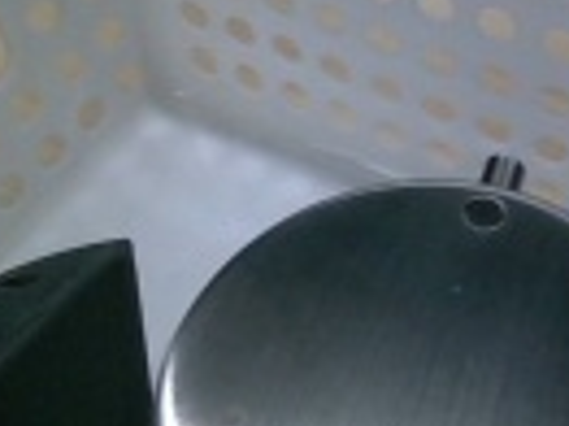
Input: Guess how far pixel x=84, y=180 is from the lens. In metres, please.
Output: 0.254 metres
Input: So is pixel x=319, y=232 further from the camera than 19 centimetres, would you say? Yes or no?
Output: No
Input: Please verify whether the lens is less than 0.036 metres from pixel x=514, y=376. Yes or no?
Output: No
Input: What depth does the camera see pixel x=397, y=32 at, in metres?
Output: 0.205 metres
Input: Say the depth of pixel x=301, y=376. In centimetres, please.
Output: 8.9 centimetres
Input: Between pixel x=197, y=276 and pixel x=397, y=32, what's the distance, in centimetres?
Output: 7.5 centimetres
